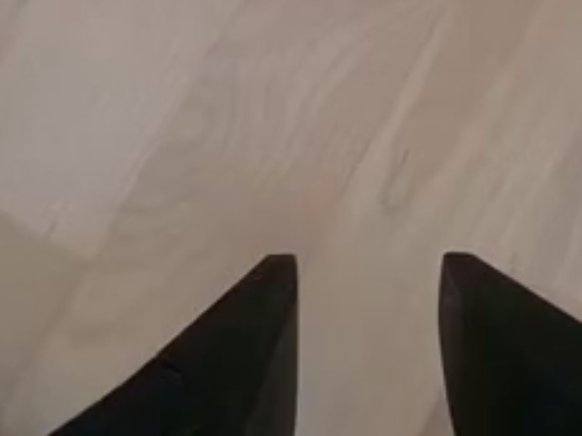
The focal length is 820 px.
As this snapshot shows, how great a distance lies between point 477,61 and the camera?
211mm

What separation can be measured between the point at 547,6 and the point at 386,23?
0.144 feet

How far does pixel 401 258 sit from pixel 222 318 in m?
0.129

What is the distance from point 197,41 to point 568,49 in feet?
0.320

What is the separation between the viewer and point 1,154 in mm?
199

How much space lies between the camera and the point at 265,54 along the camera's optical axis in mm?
205

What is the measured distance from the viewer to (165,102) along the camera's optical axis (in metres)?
0.203

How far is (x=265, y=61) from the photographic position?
0.205 metres

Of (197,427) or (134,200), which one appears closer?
(197,427)

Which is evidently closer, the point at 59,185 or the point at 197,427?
the point at 197,427

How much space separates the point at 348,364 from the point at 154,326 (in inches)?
1.94

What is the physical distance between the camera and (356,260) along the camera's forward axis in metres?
0.208

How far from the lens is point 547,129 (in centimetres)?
21.3

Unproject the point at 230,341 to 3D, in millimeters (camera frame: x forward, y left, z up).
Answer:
(79, 6, -12)

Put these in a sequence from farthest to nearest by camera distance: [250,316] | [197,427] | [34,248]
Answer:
[34,248] > [250,316] > [197,427]

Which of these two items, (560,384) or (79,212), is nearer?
(560,384)

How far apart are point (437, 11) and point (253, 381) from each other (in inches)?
6.30

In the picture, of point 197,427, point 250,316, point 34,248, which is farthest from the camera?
point 34,248

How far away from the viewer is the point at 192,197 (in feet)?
0.670

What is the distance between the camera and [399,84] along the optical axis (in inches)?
8.22

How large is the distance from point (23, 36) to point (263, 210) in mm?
74

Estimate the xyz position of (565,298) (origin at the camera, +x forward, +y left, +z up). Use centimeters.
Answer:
(21.4, -7.1, -2.1)

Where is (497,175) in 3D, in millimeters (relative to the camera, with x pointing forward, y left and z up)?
(212, -54, 11)
